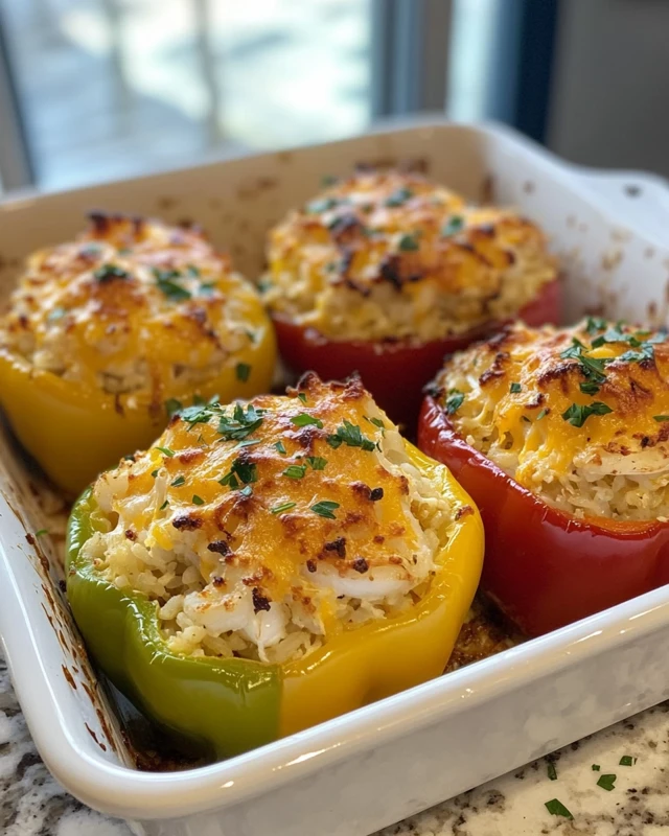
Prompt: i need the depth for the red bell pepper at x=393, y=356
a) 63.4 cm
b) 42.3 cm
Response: b) 42.3 cm

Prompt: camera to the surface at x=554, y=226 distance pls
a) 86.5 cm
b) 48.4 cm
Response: b) 48.4 cm

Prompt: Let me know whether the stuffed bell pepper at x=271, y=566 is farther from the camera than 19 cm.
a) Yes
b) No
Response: a) Yes

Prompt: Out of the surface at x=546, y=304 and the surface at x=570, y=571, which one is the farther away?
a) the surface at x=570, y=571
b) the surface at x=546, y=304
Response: b) the surface at x=546, y=304

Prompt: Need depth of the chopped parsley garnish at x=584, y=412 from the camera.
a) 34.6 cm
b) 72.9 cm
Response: a) 34.6 cm

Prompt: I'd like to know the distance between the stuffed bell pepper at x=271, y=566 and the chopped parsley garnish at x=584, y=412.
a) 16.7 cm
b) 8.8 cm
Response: b) 8.8 cm

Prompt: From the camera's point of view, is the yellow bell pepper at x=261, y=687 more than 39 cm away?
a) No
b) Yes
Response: a) No

